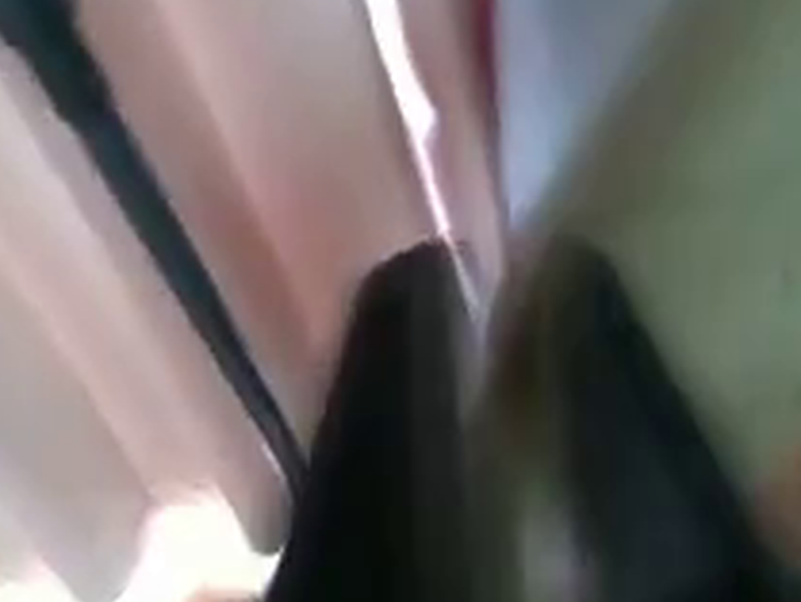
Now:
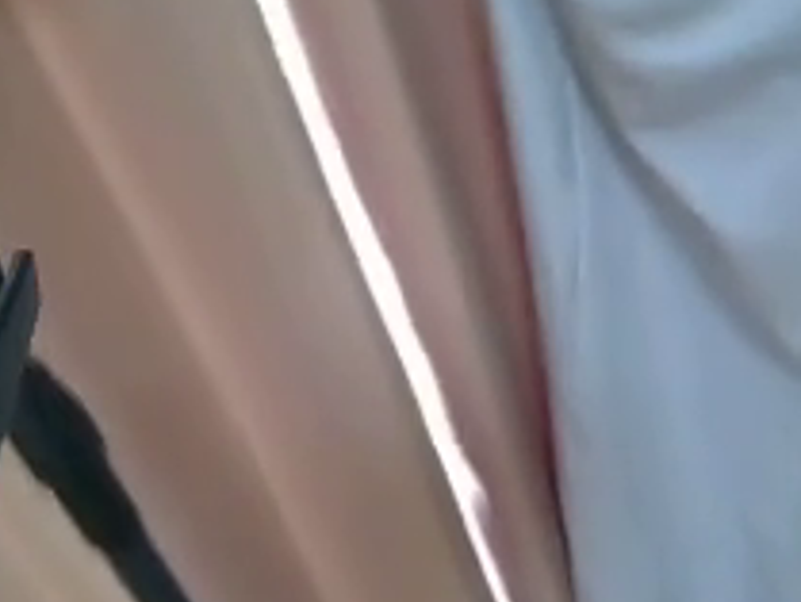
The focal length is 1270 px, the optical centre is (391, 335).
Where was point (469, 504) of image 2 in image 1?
[422, 136]
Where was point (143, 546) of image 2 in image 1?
[112, 114]
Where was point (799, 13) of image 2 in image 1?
out of view
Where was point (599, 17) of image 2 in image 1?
out of view
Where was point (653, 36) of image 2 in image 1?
out of view
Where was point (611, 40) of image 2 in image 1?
out of view
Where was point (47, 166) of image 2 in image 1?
out of view
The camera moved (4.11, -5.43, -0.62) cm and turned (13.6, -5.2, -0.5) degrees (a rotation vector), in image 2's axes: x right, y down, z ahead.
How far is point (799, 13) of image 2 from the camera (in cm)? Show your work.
In image 1: out of view, so can't triangulate
Depth ≈ 54.6 cm
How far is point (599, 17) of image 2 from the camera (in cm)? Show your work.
In image 1: out of view, so can't triangulate
Depth ≈ 59.2 cm
